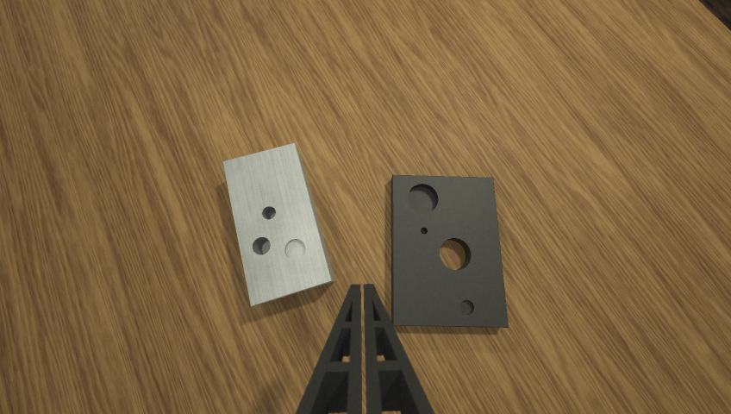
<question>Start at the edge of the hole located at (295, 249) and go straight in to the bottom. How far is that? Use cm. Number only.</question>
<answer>0.3</answer>
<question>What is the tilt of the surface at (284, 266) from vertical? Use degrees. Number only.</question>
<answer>90</answer>
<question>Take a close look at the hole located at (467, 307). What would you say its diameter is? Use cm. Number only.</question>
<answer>1.0</answer>
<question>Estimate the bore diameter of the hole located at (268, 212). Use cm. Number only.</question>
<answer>1.0</answer>
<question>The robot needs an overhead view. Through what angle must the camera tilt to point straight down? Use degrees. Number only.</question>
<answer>15</answer>
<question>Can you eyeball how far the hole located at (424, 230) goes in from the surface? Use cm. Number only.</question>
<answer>0.8</answer>
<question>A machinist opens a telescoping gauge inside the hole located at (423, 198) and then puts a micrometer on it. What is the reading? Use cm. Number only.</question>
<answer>2.5</answer>
